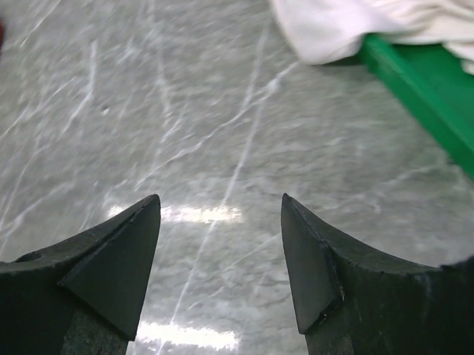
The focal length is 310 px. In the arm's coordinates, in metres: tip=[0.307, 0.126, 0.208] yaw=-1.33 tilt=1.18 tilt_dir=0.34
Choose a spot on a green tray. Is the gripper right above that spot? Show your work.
Green tray: at (450, 116)
Where the gripper would land: (272, 233)
Offset right in the picture: about 0.168 m
Offset up in the picture: about 0.093 m
Picture right, in the arm's axes = (cos(yaw), sin(yaw)) = (cos(-1.33), sin(-1.33)) = (0.238, -0.971)
Picture up, in the arm's axes = (-sin(yaw), cos(yaw)) = (0.971, 0.238)
Move = offset right * picture right + offset up * picture up = 0.168 * (0.238, -0.971) + 0.093 * (0.971, 0.238) = (0.130, -0.141) m
New position = tip + move = (0.307, 0.126) + (0.130, -0.141) = (0.437, -0.015) m
Distance to move = sqrt(0.130^2 + (-0.141)^2) = 0.192 m
Lined up (within 0.02 m)? 0.192 >= 0.02, so no
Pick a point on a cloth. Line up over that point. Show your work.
Cloth: at (325, 16)
Where the gripper would land: (272, 233)
Offset right in the picture: about 0.073 m
Offset up in the picture: about 0.213 m
Picture right, in the arm's axes = (cos(yaw), sin(yaw)) = (cos(-1.33), sin(-1.33)) = (0.238, -0.971)
Picture up, in the arm's axes = (-sin(yaw), cos(yaw)) = (0.971, 0.238)
Move = offset right * picture right + offset up * picture up = 0.073 * (0.238, -0.971) + 0.213 * (0.971, 0.238) = (0.224, -0.020) m
New position = tip + move = (0.307, 0.126) + (0.224, -0.020) = (0.531, 0.106) m
Distance to move = sqrt(0.224^2 + (-0.020)^2) = 0.225 m
Lined up to begin with (within 0.02 m)? 0.225 >= 0.02, so no
